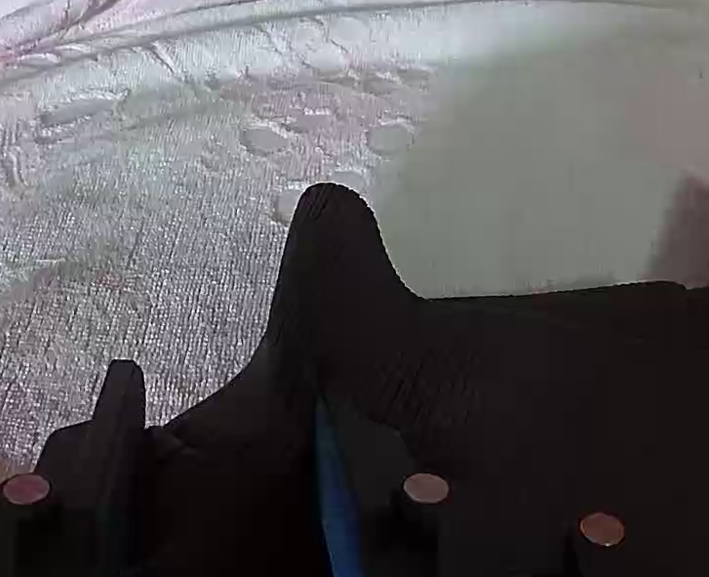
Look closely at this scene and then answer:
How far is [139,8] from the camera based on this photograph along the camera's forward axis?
0.983ft

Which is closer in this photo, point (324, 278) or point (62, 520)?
point (62, 520)

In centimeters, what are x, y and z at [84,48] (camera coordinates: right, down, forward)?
(-14.3, -13.0, 28.2)

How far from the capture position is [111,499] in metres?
0.077

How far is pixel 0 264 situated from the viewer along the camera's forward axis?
192 millimetres

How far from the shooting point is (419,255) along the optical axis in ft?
0.665

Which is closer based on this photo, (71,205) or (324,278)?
(324,278)

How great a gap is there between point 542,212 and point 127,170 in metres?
0.162

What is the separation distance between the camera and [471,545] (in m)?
0.071

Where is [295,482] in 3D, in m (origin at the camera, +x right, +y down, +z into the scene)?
(-0.010, 0.036, 0.107)

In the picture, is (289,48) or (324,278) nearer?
(324,278)

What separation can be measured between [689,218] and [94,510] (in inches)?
9.02

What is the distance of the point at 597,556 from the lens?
7.0 centimetres

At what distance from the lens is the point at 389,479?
0.287 feet

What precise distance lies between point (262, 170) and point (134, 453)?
149 millimetres

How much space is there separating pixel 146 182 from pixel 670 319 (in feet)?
0.624

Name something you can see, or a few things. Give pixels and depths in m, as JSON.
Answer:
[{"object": "embossed pale-pink bedspread", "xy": [25, 187], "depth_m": 0.216}]

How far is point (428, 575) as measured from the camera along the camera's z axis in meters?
0.069
